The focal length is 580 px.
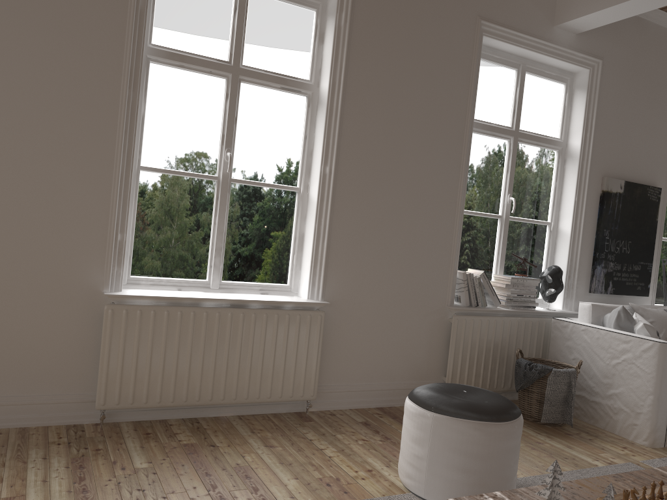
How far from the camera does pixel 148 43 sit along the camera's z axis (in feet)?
10.2

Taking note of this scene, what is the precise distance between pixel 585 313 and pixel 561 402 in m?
0.75

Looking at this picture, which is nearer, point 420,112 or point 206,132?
point 206,132

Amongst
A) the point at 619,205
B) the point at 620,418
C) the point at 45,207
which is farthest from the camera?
the point at 619,205

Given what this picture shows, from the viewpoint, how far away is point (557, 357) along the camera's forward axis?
4.08 metres

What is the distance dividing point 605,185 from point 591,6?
1.33 metres

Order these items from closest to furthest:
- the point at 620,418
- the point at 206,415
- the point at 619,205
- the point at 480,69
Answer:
the point at 206,415 < the point at 620,418 < the point at 480,69 < the point at 619,205

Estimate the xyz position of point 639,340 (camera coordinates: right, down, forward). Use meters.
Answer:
(1.87, 0.56, 3.54)

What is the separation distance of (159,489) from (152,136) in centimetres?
182

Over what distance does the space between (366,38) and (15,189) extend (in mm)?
2107

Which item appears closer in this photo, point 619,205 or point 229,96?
point 229,96

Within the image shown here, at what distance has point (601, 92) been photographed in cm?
443

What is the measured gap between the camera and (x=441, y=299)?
3880 mm

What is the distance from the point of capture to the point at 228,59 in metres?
3.31

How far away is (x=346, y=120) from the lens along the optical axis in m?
3.46

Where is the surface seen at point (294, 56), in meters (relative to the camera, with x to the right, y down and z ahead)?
(-0.24, -1.17, 3.50)

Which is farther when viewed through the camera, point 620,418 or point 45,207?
point 620,418

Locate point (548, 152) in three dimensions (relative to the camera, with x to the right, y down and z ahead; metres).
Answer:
(1.67, -0.76, 4.51)

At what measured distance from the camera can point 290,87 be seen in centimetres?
347

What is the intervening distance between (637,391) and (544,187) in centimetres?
169

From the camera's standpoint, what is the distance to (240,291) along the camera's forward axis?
3422 millimetres

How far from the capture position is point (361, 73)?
137 inches

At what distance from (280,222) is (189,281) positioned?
2.15 feet
